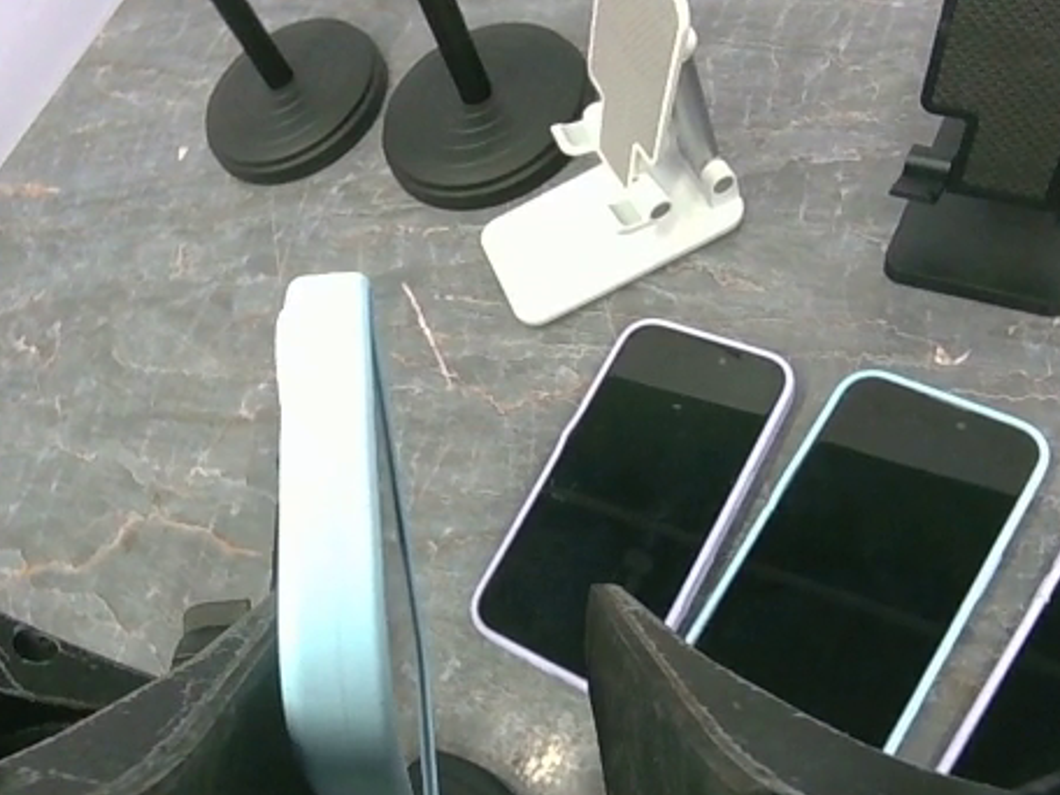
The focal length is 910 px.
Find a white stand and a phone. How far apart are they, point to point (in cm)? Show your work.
White stand: pixel (661, 196), depth: about 36.5 cm
Phone: pixel (851, 586), depth: about 31.3 cm
Gap across the image: about 16.1 cm
Depth gap = 36.5 - 31.3 = 5.2 cm
Distance = sqrt(gap across the image^2 + depth gap^2) = sqrt(16.1^2 + 5.2^2) = 16.9 cm
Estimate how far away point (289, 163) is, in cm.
49.6
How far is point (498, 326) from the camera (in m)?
0.419
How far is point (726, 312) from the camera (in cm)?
38.3
